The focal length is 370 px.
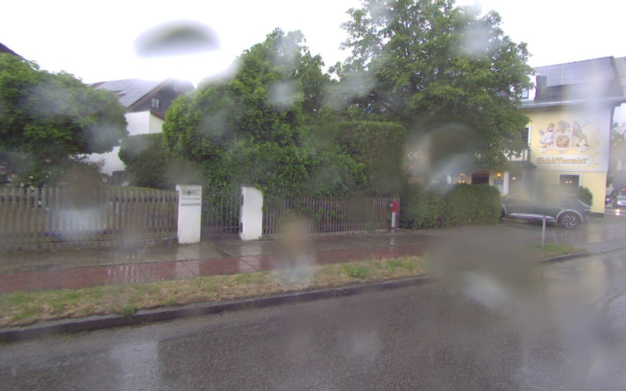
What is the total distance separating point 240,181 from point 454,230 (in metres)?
7.62

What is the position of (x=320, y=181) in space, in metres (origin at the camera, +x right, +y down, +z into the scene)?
(0.21, -0.37, 10.36)

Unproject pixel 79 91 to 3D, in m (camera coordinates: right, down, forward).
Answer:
(-6.43, -2.76, 10.08)

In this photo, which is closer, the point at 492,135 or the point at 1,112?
the point at 1,112

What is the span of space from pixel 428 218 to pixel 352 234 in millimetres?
3862

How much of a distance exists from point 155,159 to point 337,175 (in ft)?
44.5

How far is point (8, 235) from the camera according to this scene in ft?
21.3

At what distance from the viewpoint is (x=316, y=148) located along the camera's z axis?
36.3 ft

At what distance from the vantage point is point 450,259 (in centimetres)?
775

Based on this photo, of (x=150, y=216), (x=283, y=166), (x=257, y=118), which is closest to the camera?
(x=150, y=216)

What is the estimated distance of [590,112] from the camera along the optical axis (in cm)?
2320

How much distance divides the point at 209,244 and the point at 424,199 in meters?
8.04

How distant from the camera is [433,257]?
804 cm

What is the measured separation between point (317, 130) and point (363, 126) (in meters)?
1.71

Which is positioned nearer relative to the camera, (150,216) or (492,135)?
(150,216)

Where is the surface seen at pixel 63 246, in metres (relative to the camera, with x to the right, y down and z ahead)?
(-4.70, 0.92, 6.92)

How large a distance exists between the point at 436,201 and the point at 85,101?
1160 cm

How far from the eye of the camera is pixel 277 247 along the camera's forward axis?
872cm

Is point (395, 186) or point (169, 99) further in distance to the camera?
point (395, 186)

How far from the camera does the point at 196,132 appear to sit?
9.00 m

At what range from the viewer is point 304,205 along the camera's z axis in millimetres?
10145

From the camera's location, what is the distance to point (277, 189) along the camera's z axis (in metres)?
9.55

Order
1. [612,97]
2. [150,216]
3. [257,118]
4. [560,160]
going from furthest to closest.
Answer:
[560,160] → [612,97] → [257,118] → [150,216]
